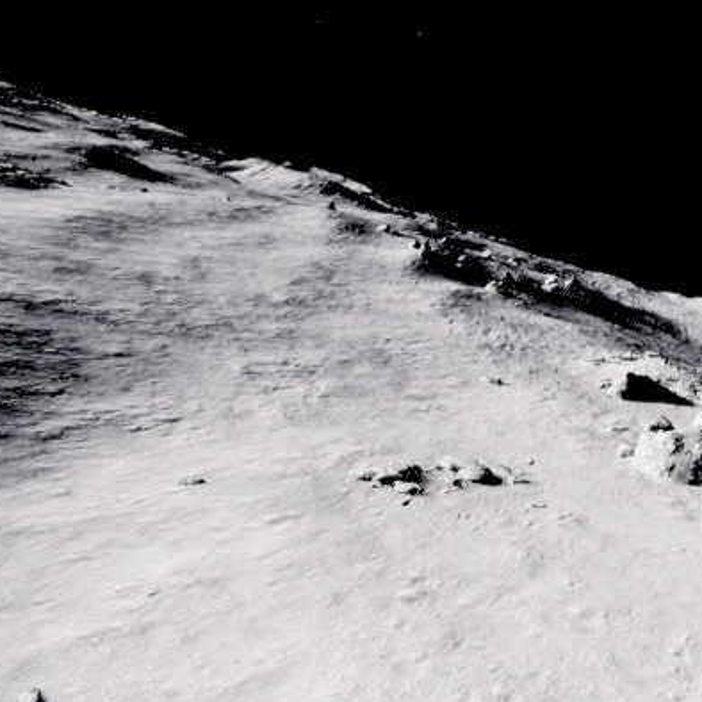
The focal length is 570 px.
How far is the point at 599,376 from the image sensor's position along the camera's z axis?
50.4m

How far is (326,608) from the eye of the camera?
1302 centimetres

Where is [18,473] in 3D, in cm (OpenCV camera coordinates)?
(-1137, 421, 2000)

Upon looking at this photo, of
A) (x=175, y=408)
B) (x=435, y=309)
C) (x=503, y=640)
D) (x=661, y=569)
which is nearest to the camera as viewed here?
(x=503, y=640)

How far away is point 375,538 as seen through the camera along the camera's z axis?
16.8 metres

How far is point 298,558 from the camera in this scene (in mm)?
15534

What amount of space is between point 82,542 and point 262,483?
22.5 ft

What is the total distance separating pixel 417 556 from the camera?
618 inches

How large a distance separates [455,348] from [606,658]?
46.8 metres

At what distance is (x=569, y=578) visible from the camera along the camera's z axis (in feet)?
47.2

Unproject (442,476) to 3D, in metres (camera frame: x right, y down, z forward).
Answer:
(3.75, 5.12, 22.97)

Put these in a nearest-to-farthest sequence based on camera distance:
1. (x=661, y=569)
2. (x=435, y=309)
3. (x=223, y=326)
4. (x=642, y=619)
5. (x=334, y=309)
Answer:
1. (x=642, y=619)
2. (x=661, y=569)
3. (x=223, y=326)
4. (x=334, y=309)
5. (x=435, y=309)

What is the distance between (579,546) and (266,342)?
3550 centimetres

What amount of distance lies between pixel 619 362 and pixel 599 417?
1807 centimetres

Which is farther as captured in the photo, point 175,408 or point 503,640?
point 175,408

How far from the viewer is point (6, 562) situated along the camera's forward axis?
14524mm

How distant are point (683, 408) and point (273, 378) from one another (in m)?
30.7

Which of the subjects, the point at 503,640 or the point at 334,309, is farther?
the point at 334,309

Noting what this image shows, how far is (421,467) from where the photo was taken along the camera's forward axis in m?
24.0

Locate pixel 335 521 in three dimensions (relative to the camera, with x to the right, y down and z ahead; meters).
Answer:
(-0.46, 5.44, 18.15)

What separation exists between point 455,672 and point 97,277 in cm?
5317

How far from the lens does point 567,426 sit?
112ft

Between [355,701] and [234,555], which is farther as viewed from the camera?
[234,555]
